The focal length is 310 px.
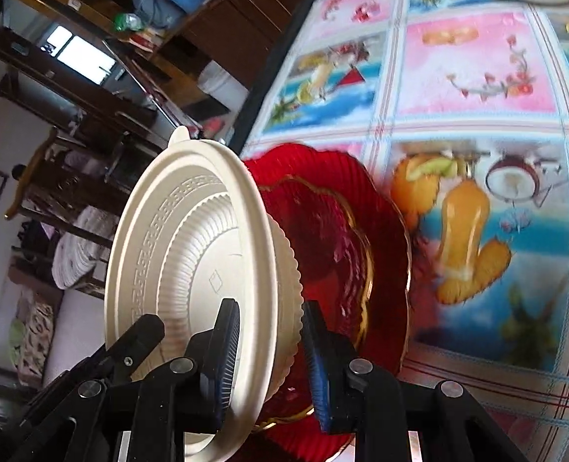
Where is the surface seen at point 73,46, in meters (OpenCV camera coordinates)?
(-3.262, -2.947, 3.281)

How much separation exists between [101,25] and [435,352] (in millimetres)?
2289

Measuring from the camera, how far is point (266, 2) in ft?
3.768

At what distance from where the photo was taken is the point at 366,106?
0.226 metres

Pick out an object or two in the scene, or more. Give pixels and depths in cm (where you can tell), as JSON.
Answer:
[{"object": "red plates", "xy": [336, 250]}, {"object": "beige plate", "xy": [193, 260], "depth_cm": 17.5}, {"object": "table", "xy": [495, 111], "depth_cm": 15.2}]

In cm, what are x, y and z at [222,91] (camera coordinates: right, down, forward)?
(-38.9, -89.2, 178.1)

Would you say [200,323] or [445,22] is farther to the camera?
[445,22]

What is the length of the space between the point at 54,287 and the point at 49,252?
60.8 cm

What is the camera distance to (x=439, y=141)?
0.174m

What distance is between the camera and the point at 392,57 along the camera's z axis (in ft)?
0.750

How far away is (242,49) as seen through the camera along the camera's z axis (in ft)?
4.608

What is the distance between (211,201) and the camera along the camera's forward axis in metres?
0.157

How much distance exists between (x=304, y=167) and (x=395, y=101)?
0.323 feet

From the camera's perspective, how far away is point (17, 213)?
0.756 m

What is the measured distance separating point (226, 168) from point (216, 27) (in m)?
1.586

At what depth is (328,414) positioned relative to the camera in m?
0.066

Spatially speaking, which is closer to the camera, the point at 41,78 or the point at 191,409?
the point at 191,409

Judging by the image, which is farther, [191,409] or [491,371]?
[491,371]
